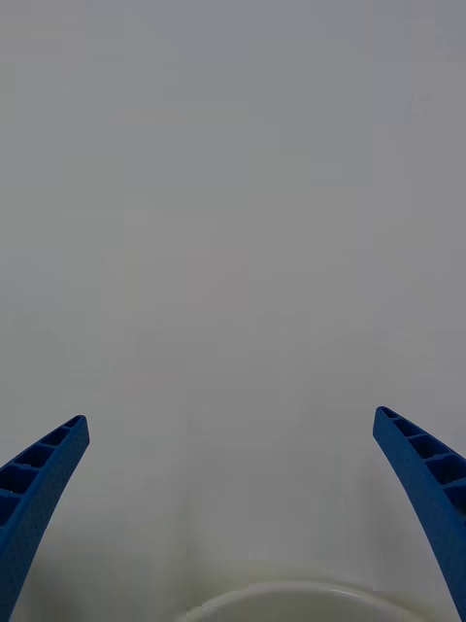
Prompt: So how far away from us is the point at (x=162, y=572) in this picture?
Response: 26.1 cm.

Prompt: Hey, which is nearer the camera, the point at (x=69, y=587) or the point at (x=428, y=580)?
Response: The point at (x=428, y=580).

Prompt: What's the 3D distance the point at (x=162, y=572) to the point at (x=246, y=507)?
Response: 8.4 cm.

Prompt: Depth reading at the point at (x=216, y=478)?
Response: 24.4 cm.

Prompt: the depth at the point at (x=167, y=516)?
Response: 25.3 cm.

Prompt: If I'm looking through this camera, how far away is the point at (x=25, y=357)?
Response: 27.2 cm.

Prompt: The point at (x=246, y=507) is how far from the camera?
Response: 23.7 cm.

